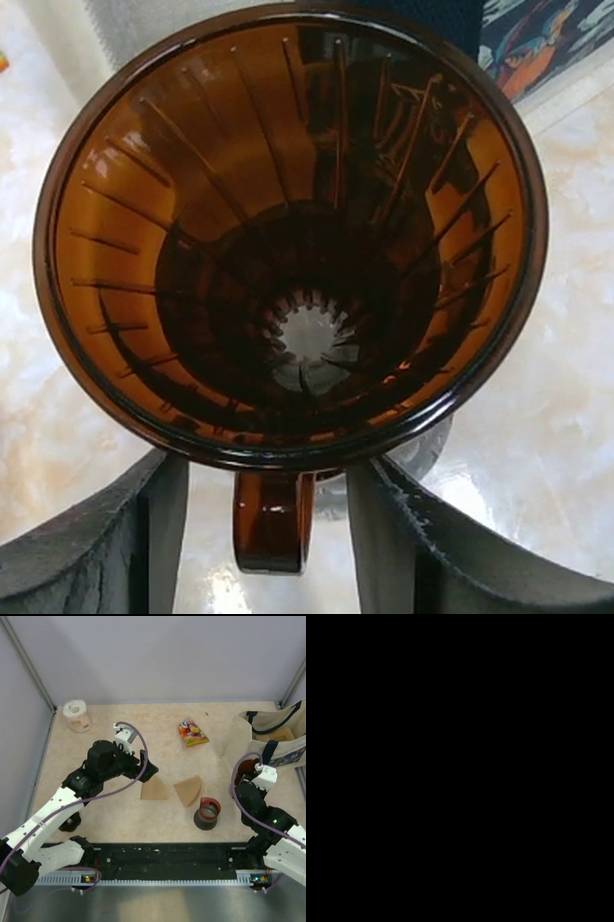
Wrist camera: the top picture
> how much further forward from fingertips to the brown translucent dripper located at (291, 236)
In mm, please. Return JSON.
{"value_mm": 63}
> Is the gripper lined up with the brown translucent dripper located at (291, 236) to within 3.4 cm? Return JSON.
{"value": true}
